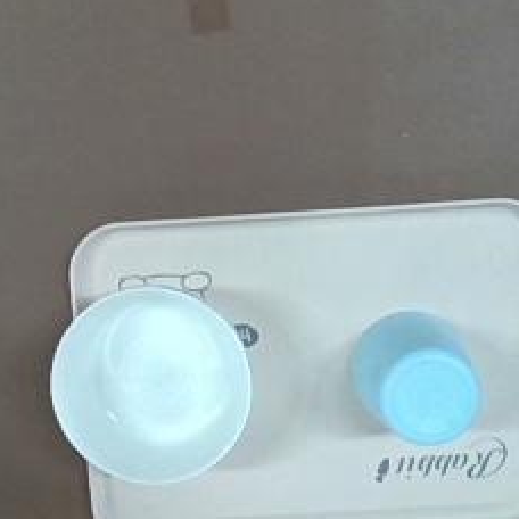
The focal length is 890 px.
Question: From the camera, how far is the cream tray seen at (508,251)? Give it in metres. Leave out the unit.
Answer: 0.560

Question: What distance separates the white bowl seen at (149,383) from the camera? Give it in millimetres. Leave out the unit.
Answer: 564

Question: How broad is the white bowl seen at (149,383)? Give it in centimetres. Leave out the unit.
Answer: 12.0

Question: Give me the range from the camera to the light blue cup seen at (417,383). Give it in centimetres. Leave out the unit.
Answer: 48.2

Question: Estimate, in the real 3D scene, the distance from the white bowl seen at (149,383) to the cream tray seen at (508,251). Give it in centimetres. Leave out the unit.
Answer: 24.4

